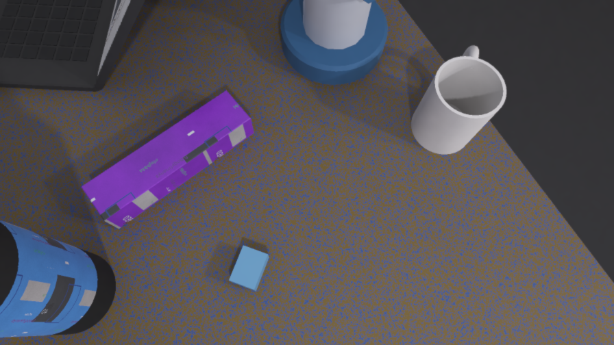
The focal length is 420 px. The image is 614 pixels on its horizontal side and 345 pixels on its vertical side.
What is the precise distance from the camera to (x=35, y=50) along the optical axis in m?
0.473

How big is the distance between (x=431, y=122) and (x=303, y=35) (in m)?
0.171

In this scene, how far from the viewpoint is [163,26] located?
0.506 m

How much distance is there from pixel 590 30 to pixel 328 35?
141.6 cm

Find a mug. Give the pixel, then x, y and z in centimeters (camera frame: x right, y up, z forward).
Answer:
(464,95), at (17.1, 8.3, 45.0)

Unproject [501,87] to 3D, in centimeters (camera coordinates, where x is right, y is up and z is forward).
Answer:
(18.3, 8.1, 39.2)

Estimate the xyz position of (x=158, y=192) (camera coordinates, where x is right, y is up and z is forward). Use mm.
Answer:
(-148, -19, 414)

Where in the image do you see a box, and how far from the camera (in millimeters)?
(168, 160), 407 millimeters

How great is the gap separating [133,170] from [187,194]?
59 mm

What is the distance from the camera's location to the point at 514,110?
1.312 metres

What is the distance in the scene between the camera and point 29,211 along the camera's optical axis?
1.386 feet

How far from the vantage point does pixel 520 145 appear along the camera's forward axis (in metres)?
1.270

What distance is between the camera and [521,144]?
1.271 m

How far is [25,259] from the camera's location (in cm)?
26.6

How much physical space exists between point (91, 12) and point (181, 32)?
106 millimetres

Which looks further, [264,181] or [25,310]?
[264,181]

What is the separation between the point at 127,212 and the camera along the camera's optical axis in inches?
15.88

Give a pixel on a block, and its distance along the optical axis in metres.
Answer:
[249,267], 0.391 metres

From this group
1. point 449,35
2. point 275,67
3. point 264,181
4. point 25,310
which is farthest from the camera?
point 449,35

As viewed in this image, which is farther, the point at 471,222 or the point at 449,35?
the point at 449,35
